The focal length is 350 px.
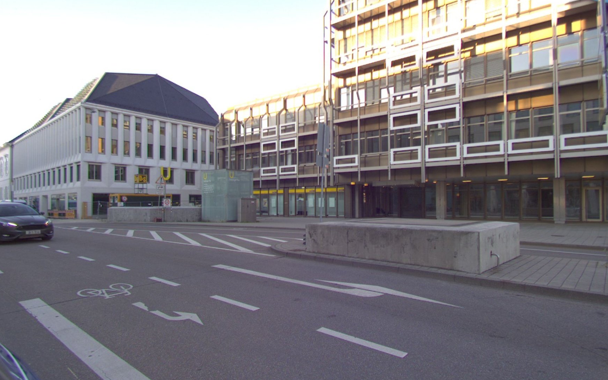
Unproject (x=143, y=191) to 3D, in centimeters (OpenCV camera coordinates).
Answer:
(-2095, 24, 4510)

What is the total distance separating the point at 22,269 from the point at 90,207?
37844 mm

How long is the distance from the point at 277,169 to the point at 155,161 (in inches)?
807

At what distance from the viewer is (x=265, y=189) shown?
38162mm

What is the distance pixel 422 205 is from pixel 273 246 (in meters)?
28.2

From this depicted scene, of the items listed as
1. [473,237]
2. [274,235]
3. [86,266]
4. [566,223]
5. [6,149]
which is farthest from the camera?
[6,149]

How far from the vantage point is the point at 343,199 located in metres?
32.9

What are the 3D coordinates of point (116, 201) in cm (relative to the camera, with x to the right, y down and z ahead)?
(-1992, 122, 3670)

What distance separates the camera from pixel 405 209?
3699 centimetres

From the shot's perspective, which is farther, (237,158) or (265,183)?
(237,158)

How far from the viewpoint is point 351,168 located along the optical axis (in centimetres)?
2905

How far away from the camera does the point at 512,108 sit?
22389mm

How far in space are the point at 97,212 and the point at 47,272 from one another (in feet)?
115

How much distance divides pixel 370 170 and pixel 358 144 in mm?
5986

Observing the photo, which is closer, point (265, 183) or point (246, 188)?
point (246, 188)

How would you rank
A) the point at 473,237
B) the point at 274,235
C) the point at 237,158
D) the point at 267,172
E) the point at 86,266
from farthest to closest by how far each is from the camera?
the point at 237,158 > the point at 267,172 > the point at 274,235 > the point at 86,266 > the point at 473,237

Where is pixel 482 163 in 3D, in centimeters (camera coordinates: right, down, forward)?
(1173, -168, 2330)

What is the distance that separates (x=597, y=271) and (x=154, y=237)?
13988 mm

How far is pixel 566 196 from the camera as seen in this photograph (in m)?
23.0

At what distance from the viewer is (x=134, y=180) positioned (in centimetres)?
3945

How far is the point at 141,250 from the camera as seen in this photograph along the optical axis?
10104 mm

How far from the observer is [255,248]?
1023cm

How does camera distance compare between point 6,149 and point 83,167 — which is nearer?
point 83,167
